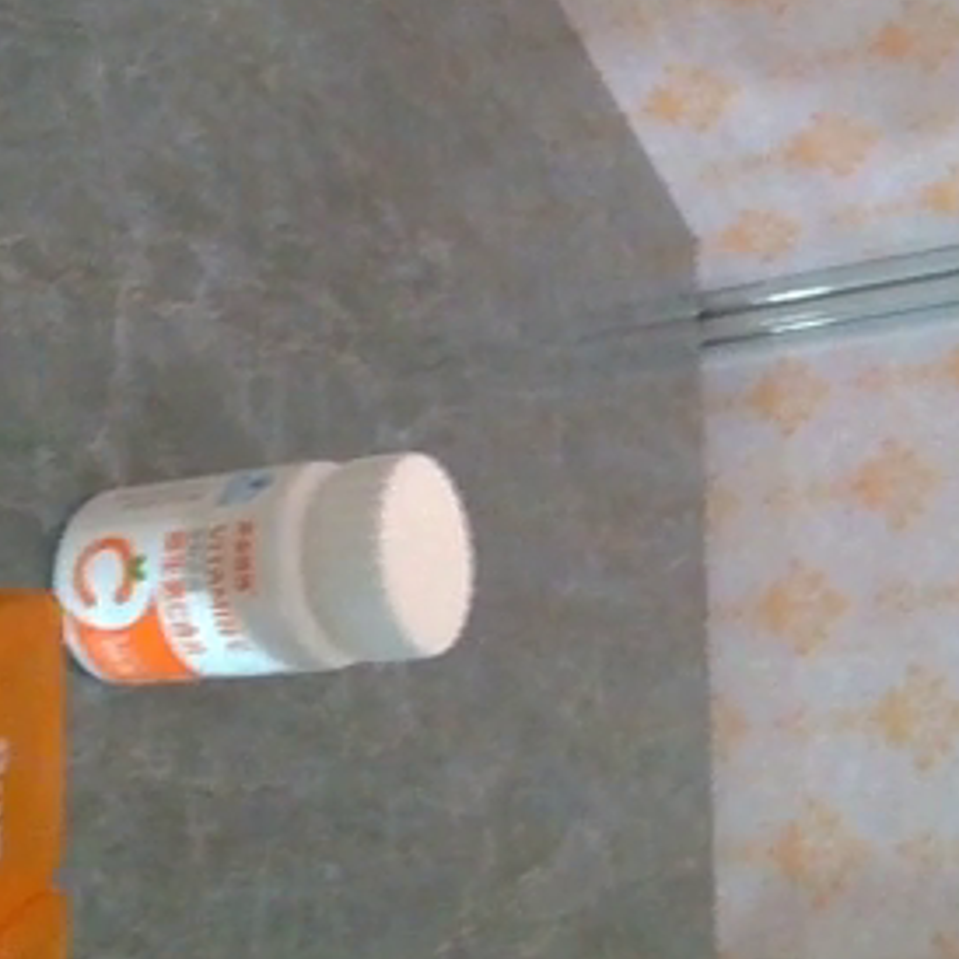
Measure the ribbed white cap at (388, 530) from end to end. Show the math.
Physical size ≈ 4.0 cm
Edges: (388, 456), (388, 659)
Size in pixels = 659 − 456 = 203 px
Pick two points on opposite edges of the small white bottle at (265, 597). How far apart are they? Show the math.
Physical size ≈ 4.1 cm
Edges: (254, 471), (272, 673)
Size in pixels = √((272 − 254)² + (673 − 471)²) = 203 px
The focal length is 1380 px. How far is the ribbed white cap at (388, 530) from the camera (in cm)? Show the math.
Depth = focal length × physical size / size in pixels = 1380 × 4.0 / 203 = 27.2 cm
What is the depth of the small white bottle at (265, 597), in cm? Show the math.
Depth = focal length × physical size / size in pixels = 1380 × 4.1 / 203 = 27.9 cm
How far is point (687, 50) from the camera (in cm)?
72.9
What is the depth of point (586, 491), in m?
0.61
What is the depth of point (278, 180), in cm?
41.5
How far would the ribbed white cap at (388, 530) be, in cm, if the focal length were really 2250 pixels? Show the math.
Depth = focal length × physical size / size in pixels = 2250 × 4.0 / 203 = 44.3 cm
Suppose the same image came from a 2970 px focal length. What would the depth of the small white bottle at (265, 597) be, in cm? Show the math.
Depth = focal length × physical size / size in pixels = 2970 × 4.1 / 203 = 60.0 cm
